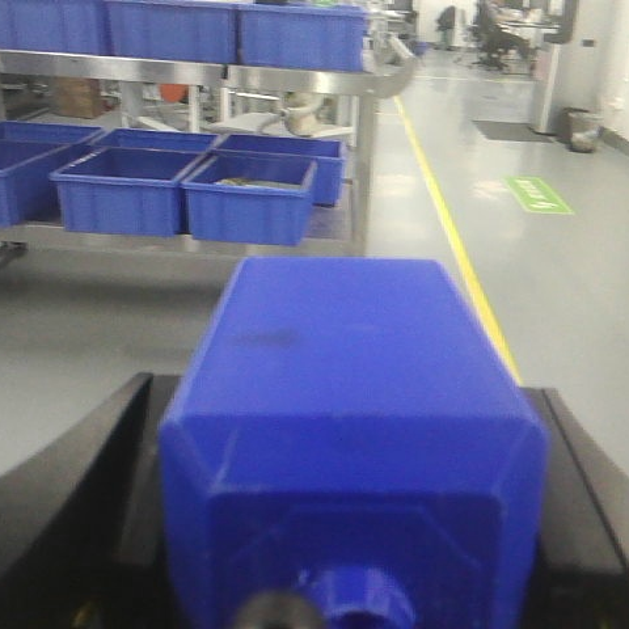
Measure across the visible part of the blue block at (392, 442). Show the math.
Real size ≈ 4.4 cm
Edge pixels: (159, 442), (545, 442)
Size in pixels = 545 - 159 = 386 px
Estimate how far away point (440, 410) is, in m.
0.075
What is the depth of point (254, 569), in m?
0.071
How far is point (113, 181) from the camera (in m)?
1.740
